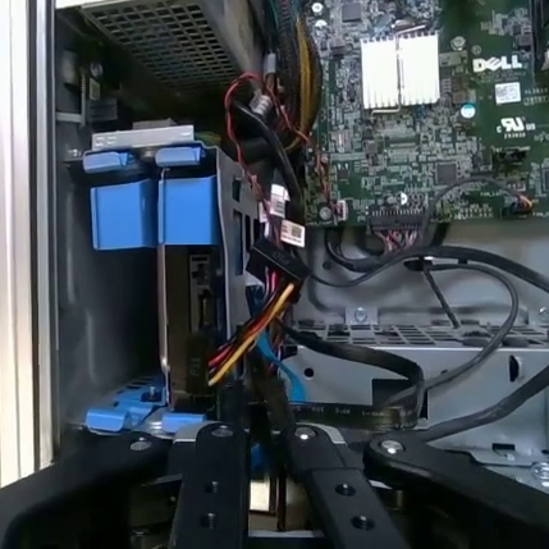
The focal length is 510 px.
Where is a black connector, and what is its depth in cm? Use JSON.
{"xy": [268, 255], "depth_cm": 18.7}
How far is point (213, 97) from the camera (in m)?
0.319
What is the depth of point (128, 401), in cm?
23.1
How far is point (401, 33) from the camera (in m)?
0.309
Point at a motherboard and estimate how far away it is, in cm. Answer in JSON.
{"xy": [470, 46], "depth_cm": 30.5}
